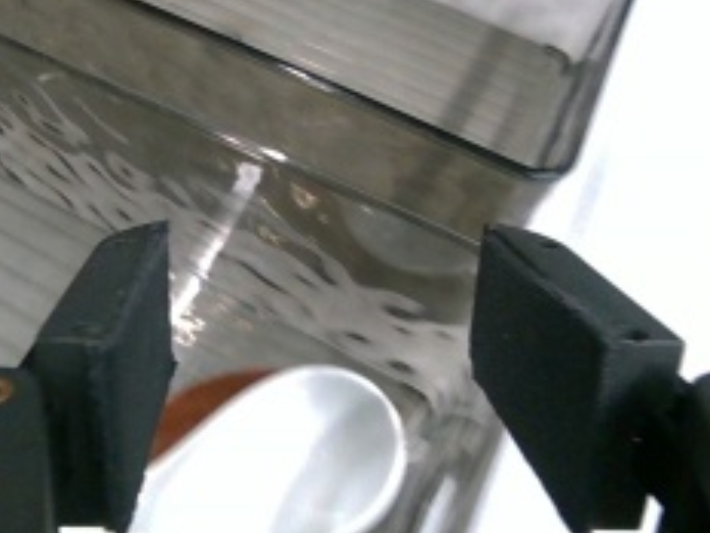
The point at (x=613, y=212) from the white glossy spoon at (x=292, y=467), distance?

0.159 meters

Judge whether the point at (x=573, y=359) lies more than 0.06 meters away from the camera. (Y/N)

Y

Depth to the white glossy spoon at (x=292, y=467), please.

0.168 meters

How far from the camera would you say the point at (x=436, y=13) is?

0.298 meters

